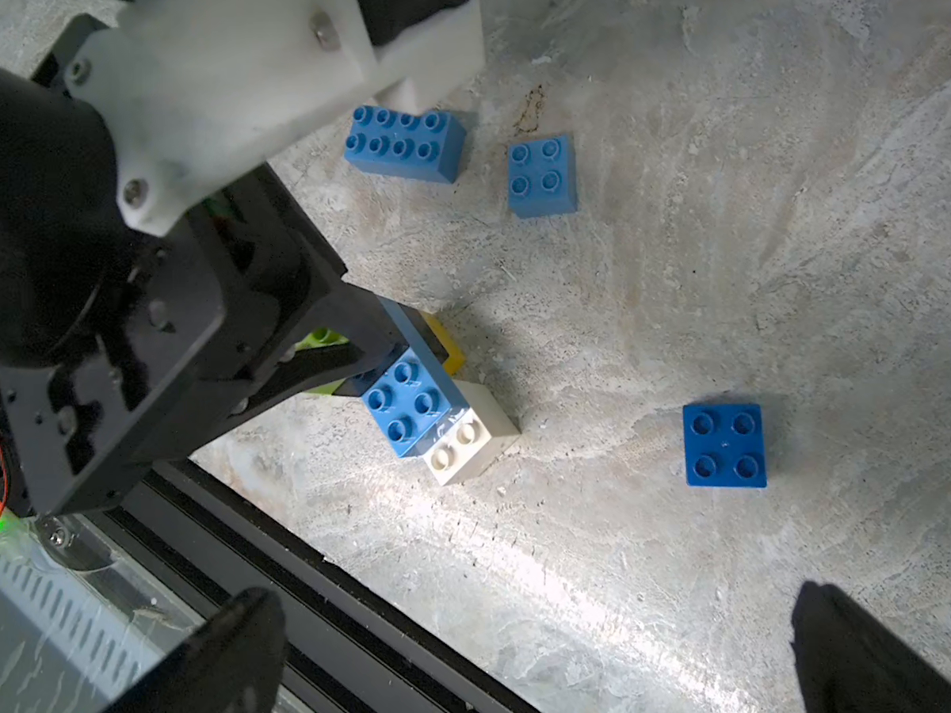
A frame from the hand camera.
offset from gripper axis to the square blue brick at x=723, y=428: 8.1 cm to the right and 5.6 cm down
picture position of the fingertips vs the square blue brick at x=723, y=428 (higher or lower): lower
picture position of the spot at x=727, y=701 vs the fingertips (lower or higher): lower
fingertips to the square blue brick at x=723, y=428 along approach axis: 12.1 cm
